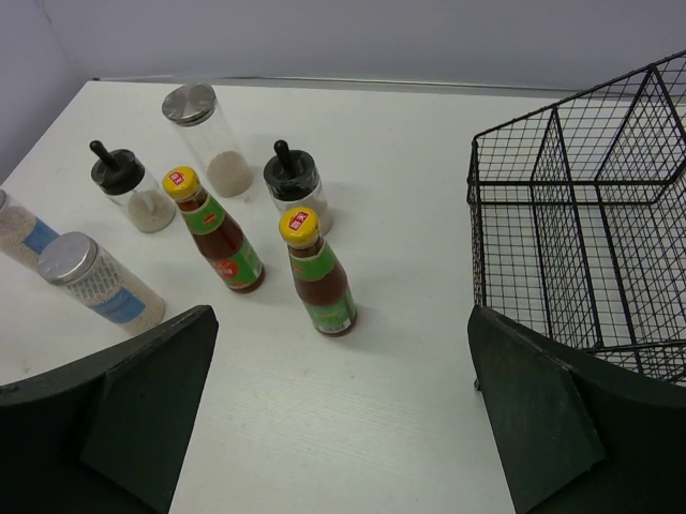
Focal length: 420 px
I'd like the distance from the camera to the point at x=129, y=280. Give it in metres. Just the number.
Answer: 0.479
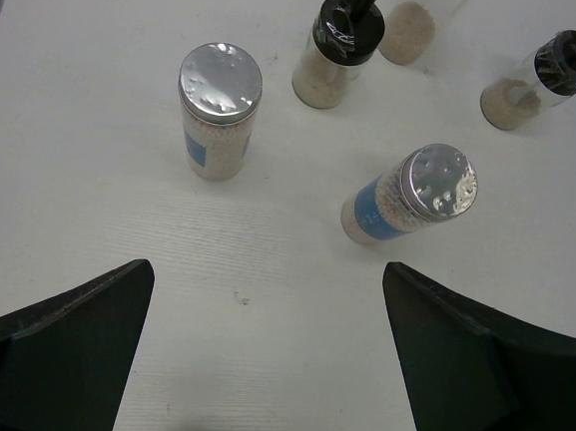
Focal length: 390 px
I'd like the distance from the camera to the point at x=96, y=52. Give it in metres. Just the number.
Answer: 0.401
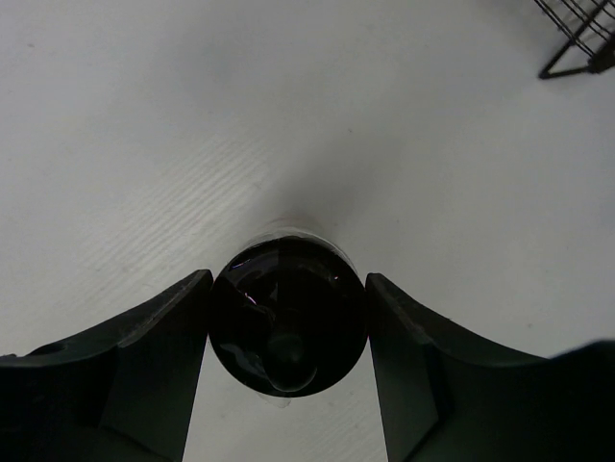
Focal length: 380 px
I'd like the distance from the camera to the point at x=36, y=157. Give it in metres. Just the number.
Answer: 0.231
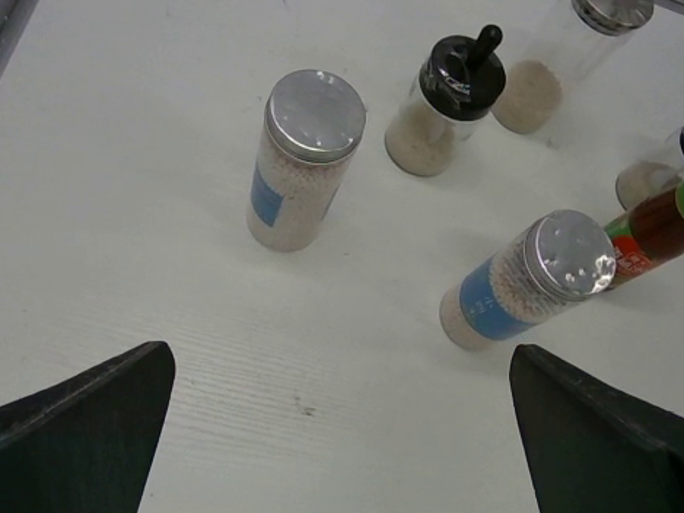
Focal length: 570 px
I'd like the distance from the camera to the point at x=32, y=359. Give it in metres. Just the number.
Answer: 0.378
